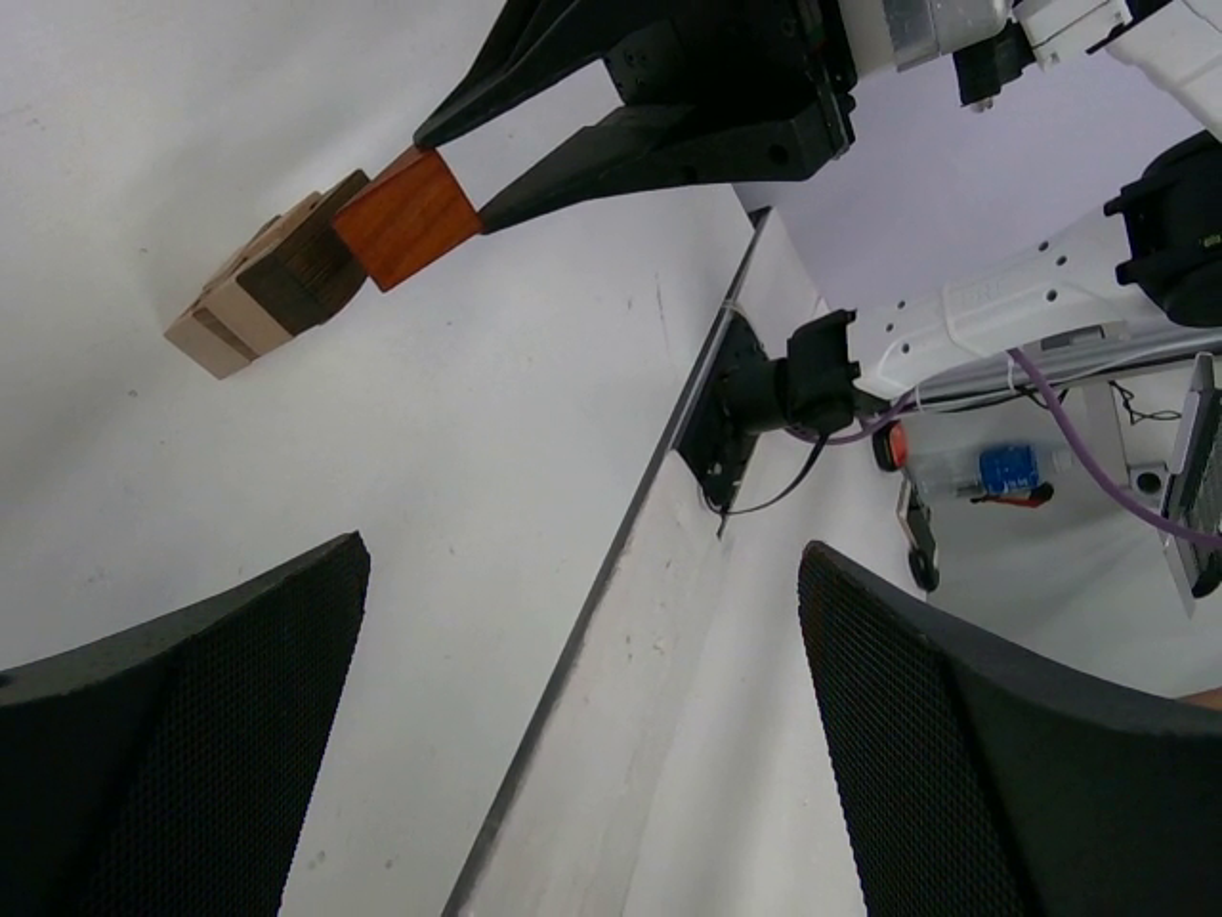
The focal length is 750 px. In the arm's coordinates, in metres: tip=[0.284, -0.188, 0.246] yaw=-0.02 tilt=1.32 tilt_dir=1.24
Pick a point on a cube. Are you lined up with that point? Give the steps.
Cube: at (407, 216)
Spot straight below the gripper: (145, 614)
Gap right in the image ≈ 0.006 m
Gap up in the image ≈ 0.120 m
Image right, in the arm's axes = (cos(yaw), sin(yaw)) = (cos(-0.02), sin(-0.02)) = (1.000, -0.020)
Image up, in the arm's axes = (-sin(yaw), cos(yaw)) = (0.020, 1.000)
Move = gap right × image right + gap up × image up = 0.006 × (1.000, -0.020) + 0.120 × (0.020, 1.000) = (0.008, 0.120) m
Goal = tip + move = (0.284, -0.188) + (0.008, 0.120) = (0.292, -0.068) m
Distance to move = √(0.008² + 0.120²) = 0.120 m
Lined up (within 0.02 m)? 0.120 ≥ 0.02, so no
